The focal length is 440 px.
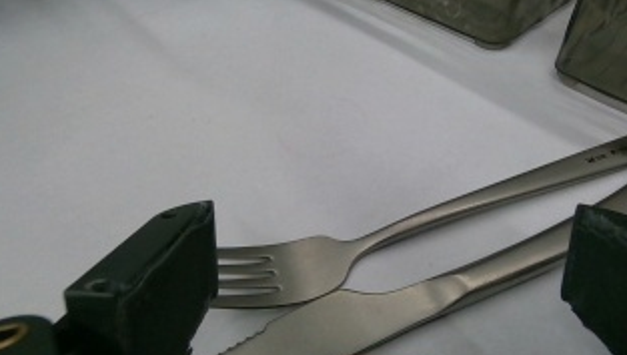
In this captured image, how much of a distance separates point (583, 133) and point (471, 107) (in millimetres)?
45

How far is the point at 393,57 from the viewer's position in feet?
0.715

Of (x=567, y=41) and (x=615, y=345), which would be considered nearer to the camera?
(x=615, y=345)

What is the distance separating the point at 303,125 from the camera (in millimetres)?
192

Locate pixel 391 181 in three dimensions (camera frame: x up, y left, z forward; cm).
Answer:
(-0.2, -3.0, 16.3)

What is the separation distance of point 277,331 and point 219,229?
0.155ft

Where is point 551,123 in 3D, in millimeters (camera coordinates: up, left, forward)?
(22, -98, 173)

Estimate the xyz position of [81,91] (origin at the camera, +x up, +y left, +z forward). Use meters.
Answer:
(0.044, 0.118, 0.233)

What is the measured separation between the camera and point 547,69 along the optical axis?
0.196 meters

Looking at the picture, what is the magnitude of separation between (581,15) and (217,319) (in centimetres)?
17.8

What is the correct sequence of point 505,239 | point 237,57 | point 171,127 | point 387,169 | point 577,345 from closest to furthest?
point 577,345, point 505,239, point 387,169, point 171,127, point 237,57

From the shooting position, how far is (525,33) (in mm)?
217

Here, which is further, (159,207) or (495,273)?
(159,207)

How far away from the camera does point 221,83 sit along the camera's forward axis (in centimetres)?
22.2

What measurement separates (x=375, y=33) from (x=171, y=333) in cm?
20.0

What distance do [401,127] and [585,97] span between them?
0.082 metres

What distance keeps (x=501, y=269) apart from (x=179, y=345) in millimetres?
94

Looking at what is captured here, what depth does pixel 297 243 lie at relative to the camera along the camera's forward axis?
5.88 inches

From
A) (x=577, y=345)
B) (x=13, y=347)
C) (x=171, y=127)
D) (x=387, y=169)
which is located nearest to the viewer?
(x=13, y=347)

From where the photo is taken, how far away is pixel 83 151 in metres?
0.200

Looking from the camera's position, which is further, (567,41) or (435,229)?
(567,41)

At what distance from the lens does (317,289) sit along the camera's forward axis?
136 mm

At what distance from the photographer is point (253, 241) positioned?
0.154 m
